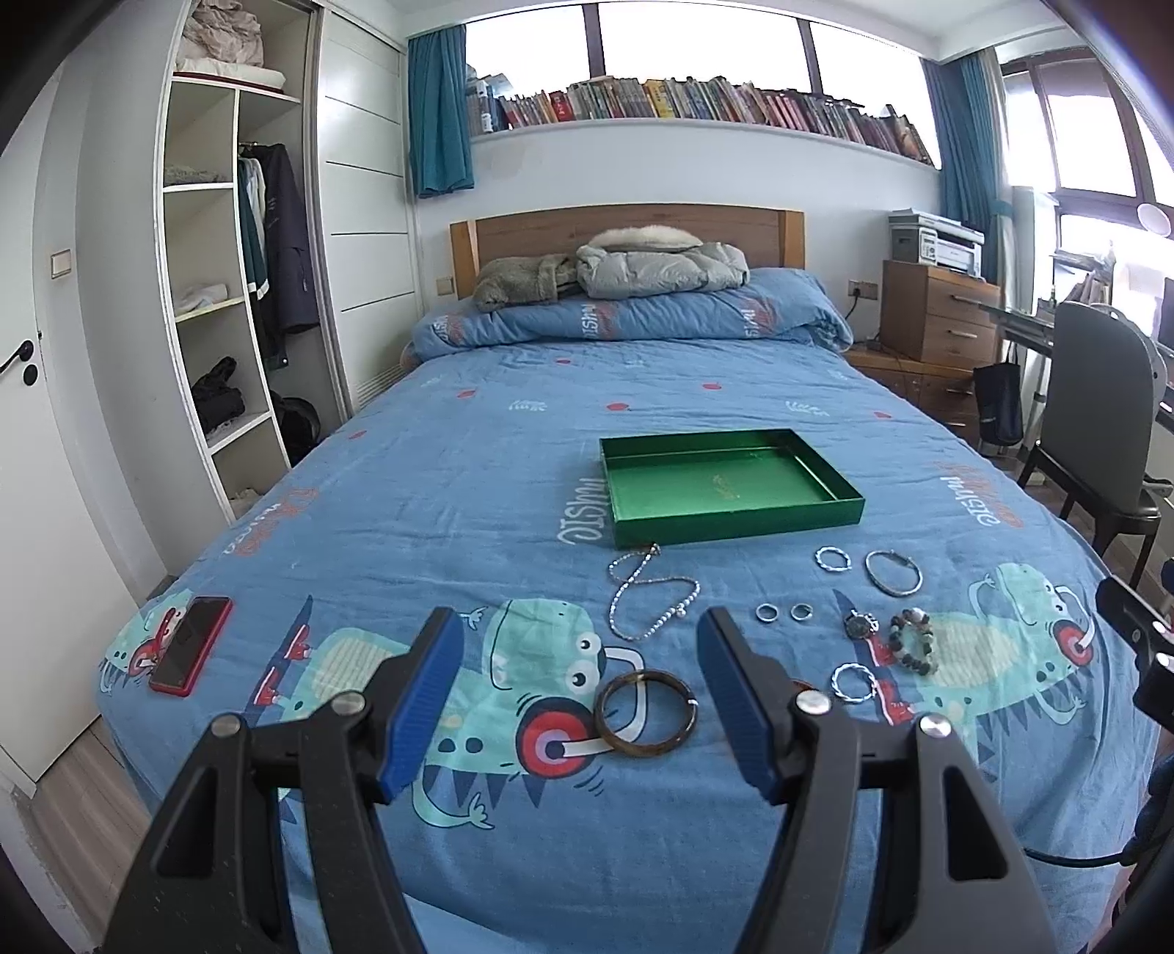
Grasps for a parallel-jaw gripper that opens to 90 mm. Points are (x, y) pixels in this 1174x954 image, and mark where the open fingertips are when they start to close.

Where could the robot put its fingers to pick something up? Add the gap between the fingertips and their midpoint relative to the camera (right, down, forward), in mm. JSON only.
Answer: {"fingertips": [[850, 602], [868, 653]], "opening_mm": 62, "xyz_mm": [248, 118, 334]}

